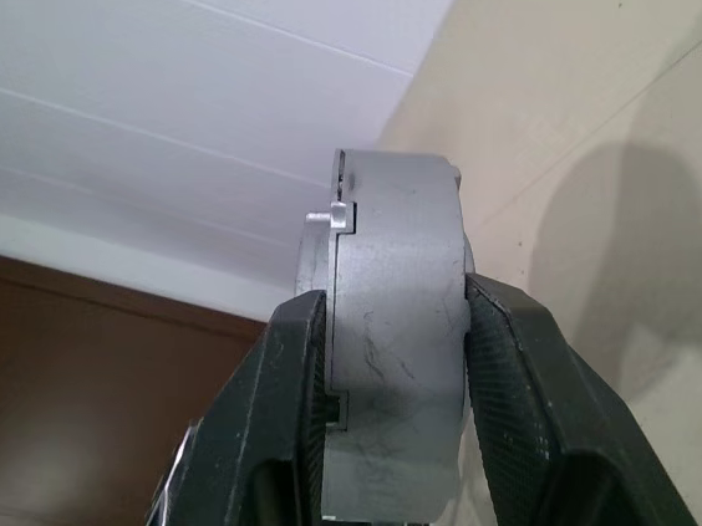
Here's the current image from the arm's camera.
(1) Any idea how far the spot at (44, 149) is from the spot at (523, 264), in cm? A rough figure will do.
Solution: 91
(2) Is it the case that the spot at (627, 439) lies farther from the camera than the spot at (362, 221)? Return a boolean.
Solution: False
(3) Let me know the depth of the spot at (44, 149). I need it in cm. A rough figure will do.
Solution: 88
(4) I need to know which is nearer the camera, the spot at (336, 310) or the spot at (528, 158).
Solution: spot at (336, 310)
